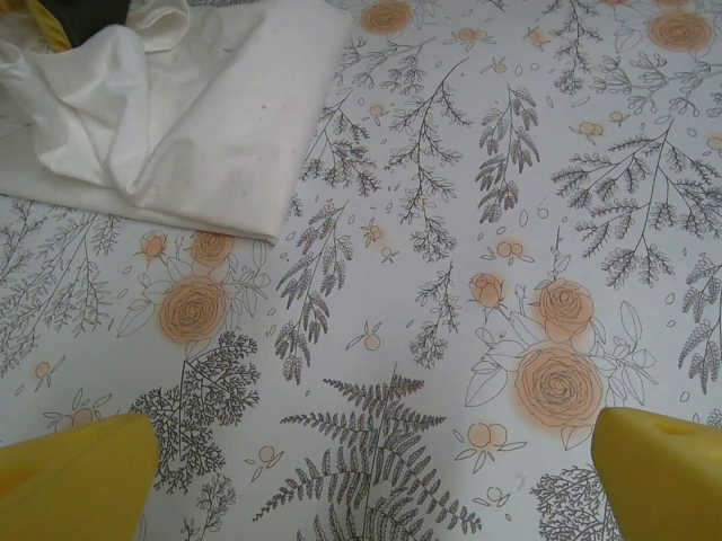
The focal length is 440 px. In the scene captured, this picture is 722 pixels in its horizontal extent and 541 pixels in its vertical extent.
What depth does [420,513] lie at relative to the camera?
0.618ft

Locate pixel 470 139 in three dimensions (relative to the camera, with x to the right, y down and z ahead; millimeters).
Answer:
(66, -82, 273)

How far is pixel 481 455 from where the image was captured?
195mm

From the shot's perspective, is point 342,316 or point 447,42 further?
point 447,42

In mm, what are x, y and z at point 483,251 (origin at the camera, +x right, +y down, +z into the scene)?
(64, -10, 239)

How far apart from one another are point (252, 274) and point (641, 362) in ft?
0.667

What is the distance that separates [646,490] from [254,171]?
0.229 meters

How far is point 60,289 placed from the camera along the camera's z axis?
0.263m

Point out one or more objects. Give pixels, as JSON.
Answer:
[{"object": "off-white t-shirt", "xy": [192, 102]}]

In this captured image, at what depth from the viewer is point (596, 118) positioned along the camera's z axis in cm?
26.8

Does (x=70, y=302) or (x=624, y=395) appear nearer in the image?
(x=624, y=395)

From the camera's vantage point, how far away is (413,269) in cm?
23.9

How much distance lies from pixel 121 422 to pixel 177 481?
5.73 inches

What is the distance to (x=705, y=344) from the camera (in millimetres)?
204

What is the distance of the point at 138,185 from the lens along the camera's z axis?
26.3 cm

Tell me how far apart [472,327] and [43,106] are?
11.42 inches

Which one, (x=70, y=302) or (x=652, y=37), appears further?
(x=652, y=37)

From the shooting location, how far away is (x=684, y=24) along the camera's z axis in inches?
11.54
